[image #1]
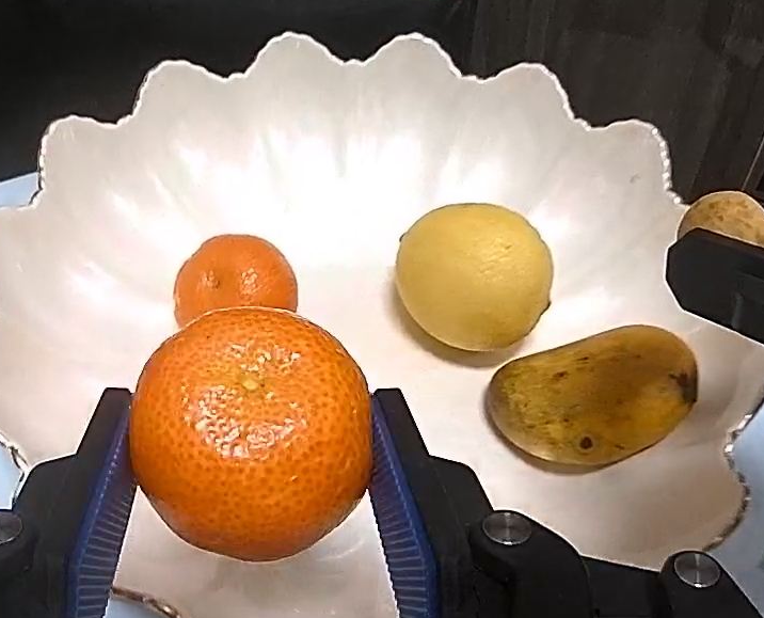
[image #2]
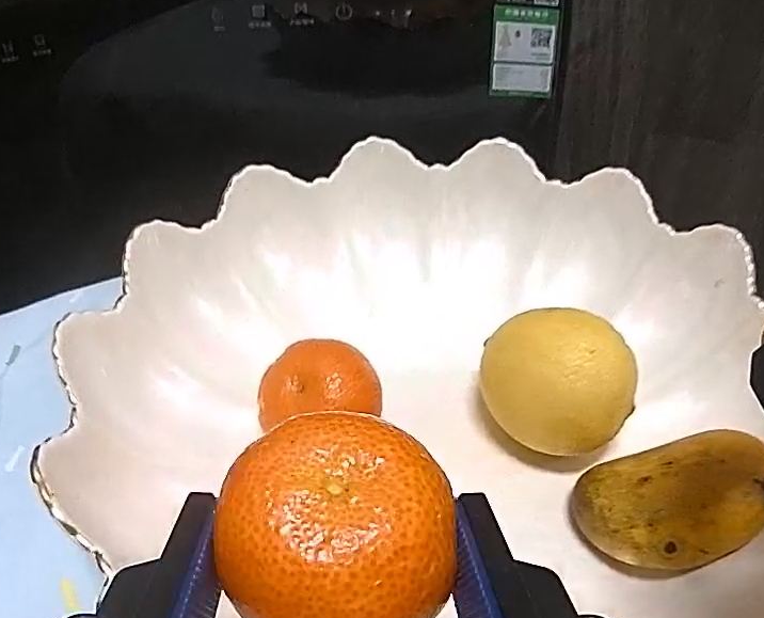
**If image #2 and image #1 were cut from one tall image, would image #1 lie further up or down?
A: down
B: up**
A

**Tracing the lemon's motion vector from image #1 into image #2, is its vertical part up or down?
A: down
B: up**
A

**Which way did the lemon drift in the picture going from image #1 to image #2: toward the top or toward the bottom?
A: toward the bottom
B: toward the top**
A

